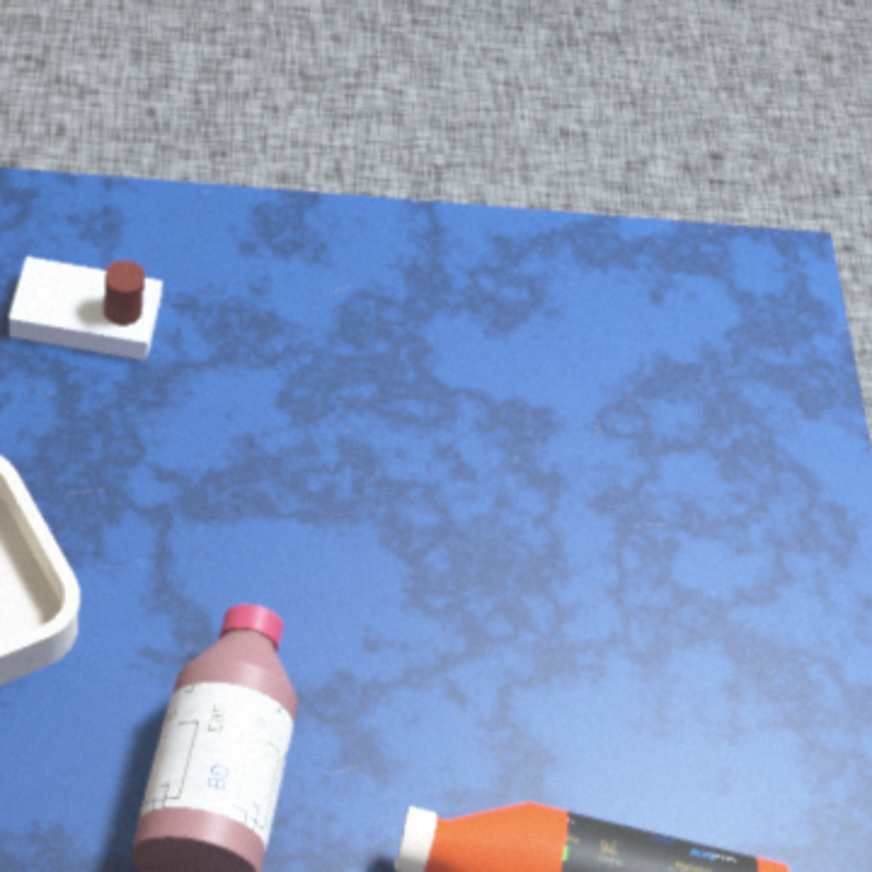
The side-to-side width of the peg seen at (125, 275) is 22 mm.
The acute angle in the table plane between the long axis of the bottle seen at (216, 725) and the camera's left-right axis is 81 degrees.
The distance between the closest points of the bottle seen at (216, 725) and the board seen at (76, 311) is 186 mm.
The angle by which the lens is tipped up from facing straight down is 37 degrees.
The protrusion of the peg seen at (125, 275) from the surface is 31 mm.
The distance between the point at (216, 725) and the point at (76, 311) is 291 mm.
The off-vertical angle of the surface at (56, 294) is 90 degrees.
